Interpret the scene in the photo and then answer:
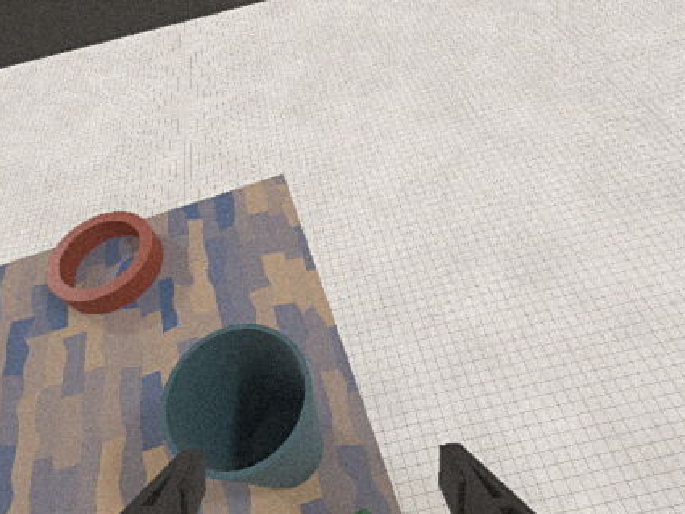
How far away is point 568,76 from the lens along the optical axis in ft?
1.607

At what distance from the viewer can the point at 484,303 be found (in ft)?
1.147

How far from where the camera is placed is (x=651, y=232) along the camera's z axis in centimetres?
36.9

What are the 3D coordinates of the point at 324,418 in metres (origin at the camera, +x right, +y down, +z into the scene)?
(-0.013, 0.113, 0.313)

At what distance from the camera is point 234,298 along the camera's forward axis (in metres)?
0.377

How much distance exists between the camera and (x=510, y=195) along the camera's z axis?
16.02 inches

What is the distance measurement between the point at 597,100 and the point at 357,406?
38.6cm

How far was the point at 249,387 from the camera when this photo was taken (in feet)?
0.913

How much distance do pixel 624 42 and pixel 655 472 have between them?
0.449 meters

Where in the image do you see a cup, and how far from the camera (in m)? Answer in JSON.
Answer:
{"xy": [245, 408], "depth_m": 0.289}

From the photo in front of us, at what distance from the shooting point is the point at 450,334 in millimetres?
338

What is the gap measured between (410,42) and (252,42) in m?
0.215

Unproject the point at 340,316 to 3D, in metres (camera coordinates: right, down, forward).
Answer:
(-0.002, 0.048, 0.357)

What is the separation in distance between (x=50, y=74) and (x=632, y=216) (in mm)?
747

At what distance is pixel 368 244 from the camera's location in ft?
1.294
